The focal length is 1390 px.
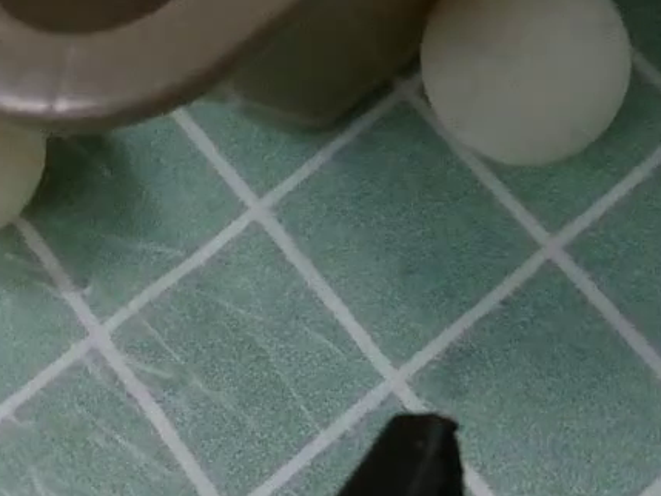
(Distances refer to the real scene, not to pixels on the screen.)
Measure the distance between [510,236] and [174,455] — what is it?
7.5cm

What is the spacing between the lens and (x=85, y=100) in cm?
19.5

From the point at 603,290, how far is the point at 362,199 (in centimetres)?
5.3

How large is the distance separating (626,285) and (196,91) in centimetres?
9.9

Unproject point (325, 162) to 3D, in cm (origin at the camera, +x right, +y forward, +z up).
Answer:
(-0.1, 28.6, 1.7)

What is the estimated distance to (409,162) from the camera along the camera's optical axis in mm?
281

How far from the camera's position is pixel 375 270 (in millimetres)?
274

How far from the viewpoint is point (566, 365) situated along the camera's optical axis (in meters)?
0.255

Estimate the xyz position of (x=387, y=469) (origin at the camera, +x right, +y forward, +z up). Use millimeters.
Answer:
(4, 105, -16)

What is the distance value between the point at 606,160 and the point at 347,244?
5.3cm

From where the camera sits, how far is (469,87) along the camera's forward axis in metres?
0.256

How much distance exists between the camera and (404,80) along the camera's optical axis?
0.941 ft

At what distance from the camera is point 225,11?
195 millimetres

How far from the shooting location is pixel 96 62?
197mm

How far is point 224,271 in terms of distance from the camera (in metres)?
0.283

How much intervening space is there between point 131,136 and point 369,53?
6.1 centimetres

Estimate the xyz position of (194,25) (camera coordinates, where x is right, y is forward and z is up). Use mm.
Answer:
(-18, 196, 31)

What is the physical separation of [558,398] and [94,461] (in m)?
0.088
